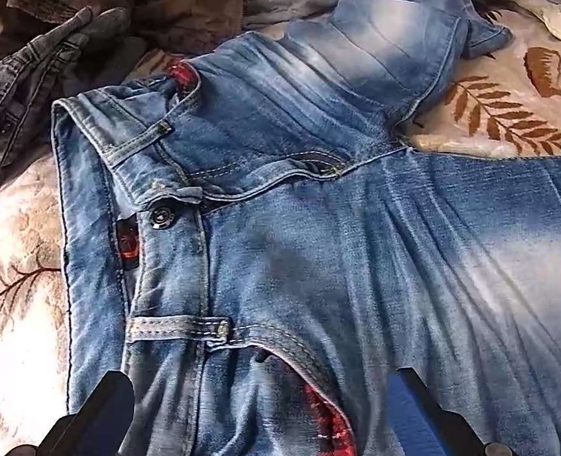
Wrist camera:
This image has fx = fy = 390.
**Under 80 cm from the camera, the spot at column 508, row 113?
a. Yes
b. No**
a. Yes

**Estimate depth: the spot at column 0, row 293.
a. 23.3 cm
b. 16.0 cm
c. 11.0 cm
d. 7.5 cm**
a. 23.3 cm

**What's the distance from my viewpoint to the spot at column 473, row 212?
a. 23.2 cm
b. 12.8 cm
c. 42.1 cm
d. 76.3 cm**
a. 23.2 cm

